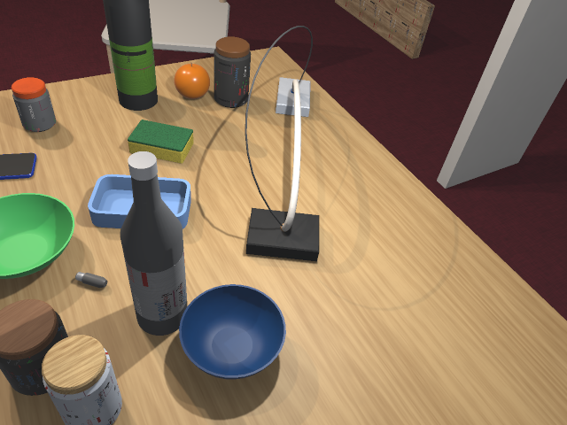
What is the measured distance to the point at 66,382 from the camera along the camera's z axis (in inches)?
20.48

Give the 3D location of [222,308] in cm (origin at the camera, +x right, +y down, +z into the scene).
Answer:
(-9.2, 14.6, 73.5)

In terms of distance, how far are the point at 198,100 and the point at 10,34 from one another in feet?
6.472

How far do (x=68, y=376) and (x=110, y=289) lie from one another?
0.246 metres

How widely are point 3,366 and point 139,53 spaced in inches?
26.61

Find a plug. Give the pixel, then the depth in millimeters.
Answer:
(91, 280), 750 millimeters

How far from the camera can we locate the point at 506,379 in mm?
721

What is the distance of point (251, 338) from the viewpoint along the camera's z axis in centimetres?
72.0

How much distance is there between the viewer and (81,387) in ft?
1.712

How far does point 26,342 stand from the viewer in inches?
22.48

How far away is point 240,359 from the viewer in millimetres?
695

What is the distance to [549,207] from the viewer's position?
6.573ft

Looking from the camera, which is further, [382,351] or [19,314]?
[382,351]

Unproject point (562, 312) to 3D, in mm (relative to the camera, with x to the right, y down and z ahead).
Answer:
(934, 334, 1625)

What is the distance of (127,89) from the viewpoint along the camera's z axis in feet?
3.499

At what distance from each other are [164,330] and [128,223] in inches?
8.06

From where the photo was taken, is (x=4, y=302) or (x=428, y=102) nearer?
(x=4, y=302)

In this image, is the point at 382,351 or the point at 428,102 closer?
the point at 382,351
